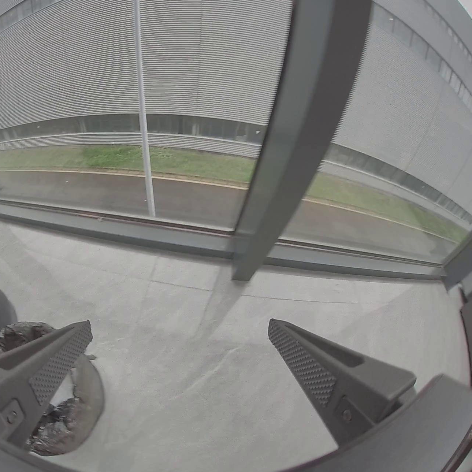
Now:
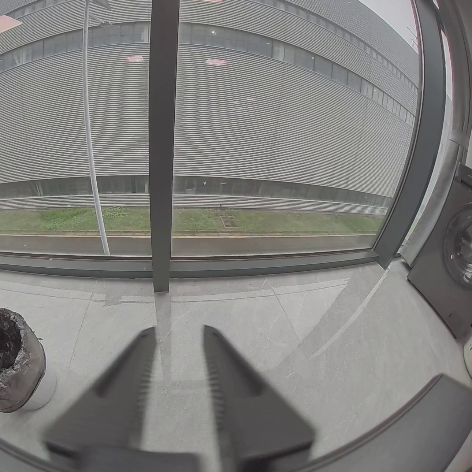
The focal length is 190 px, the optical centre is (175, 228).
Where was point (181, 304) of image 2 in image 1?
[263, 300]
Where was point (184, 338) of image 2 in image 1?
[265, 348]
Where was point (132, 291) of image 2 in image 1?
[203, 275]
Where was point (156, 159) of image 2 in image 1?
[321, 108]
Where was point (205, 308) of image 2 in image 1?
[290, 310]
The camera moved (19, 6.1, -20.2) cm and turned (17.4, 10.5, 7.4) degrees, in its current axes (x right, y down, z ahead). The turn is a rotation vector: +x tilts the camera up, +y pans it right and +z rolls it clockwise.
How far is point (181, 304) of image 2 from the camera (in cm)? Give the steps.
Match in image 1: (263, 300)
Lens distortion: too large to triangulate
Depth by eye ≈ 69.0 cm
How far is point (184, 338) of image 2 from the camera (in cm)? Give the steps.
Match in image 1: (265, 348)
Lens distortion: too large to triangulate
Depth by eye ≈ 57.1 cm
